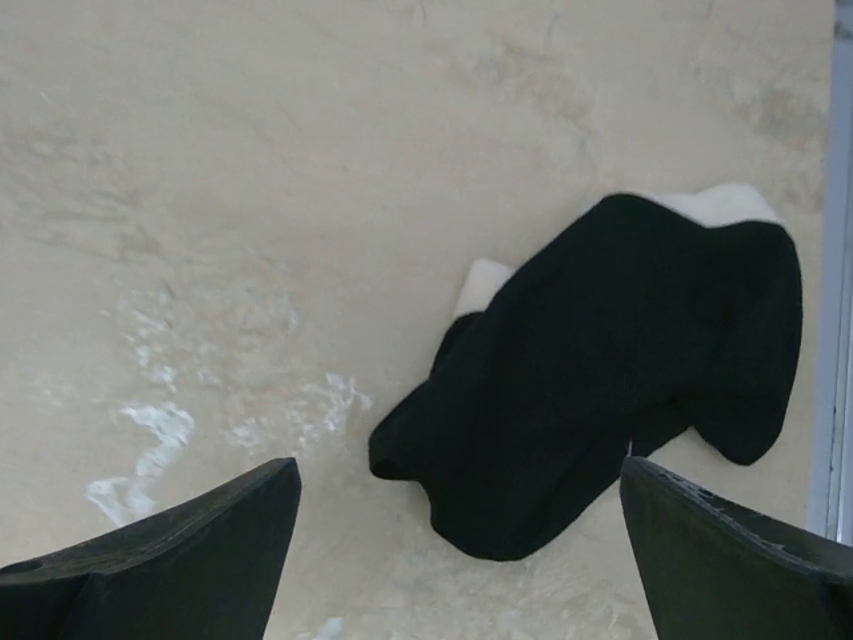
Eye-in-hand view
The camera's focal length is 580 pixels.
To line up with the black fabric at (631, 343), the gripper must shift right.
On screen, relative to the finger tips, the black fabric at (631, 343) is higher.
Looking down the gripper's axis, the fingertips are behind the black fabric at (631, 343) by 11.9 cm.
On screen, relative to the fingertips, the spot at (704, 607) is lower.
